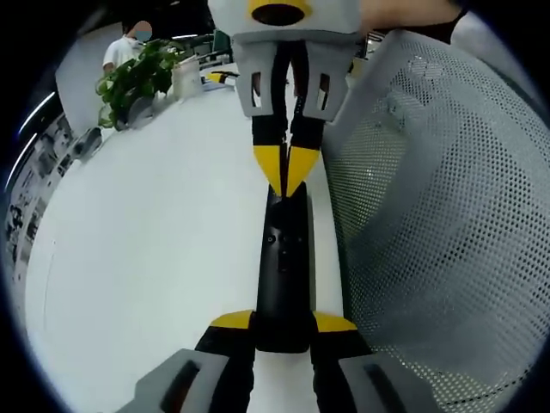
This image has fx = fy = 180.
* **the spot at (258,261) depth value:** 14.7 centimetres.
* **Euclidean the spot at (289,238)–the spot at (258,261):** 3.4 centimetres.
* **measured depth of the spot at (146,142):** 28.2 centimetres.
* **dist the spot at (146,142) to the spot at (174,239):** 29.8 centimetres.
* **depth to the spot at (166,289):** 13.0 centimetres.
